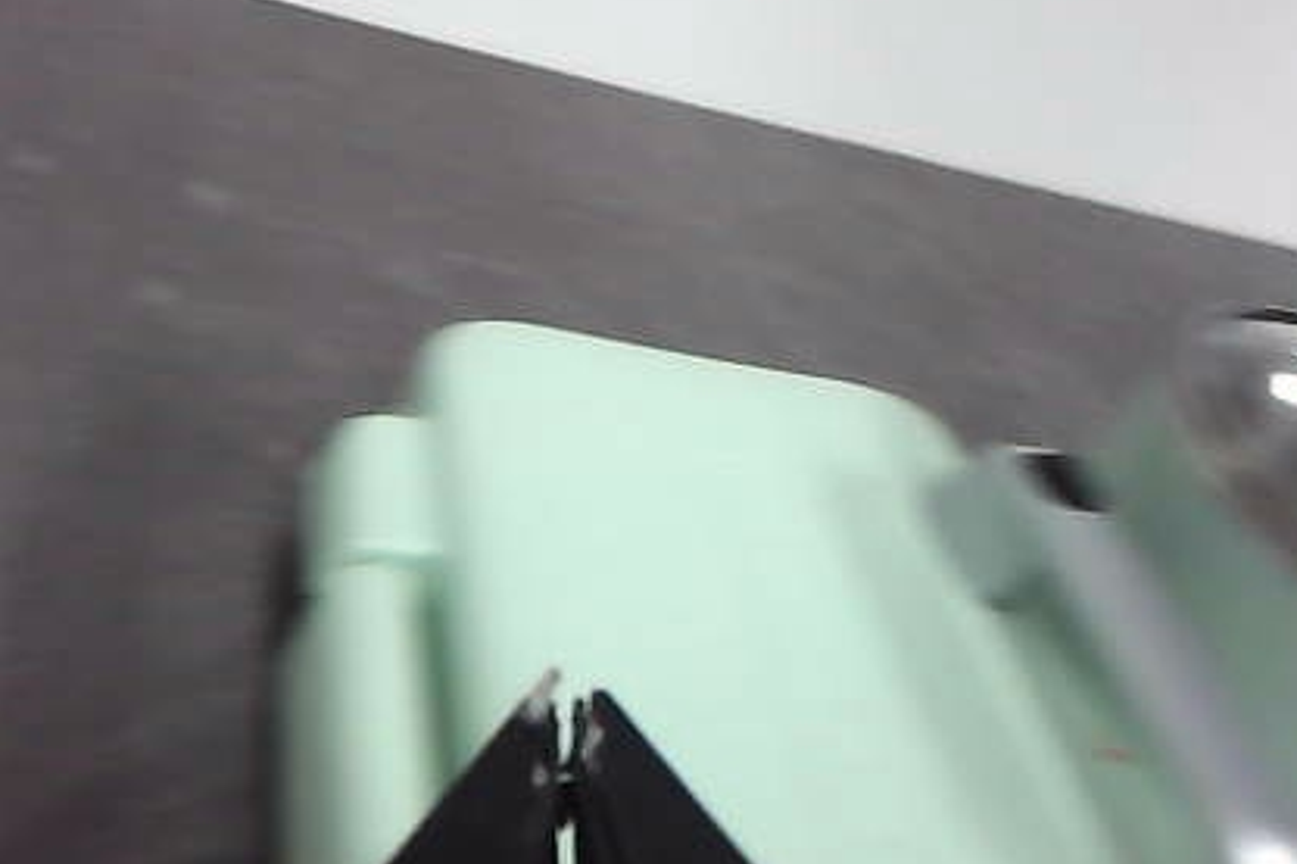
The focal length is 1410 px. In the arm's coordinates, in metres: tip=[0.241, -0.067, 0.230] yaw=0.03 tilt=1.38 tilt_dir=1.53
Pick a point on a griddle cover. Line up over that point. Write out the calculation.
Griddle cover: pixel (699, 622)
Where the gripper would land: below the image
Gap right in the image ≈ 0.067 m
Gap up in the image ≈ 0.153 m
Image right, in the arm's axes = (cos(yaw), sin(yaw)) = (cos(0.03), sin(0.03)) = (1.000, 0.030)
Image up, in the arm's axes = (-sin(yaw), cos(yaw)) = (-0.030, 1.000)
Move = gap right · image right + gap up · image up = 0.067 · (1.000, 0.030) + 0.153 · (-0.030, 1.000) = (0.062, 0.155) m
Target = tip + move = (0.241, -0.067) + (0.062, 0.155) = (0.303, 0.088) m
Distance to move = √(0.062² + 0.155²) = 0.167 m
Lined up to begin with (within 0.02 m)? 0.167 ≥ 0.02, so no
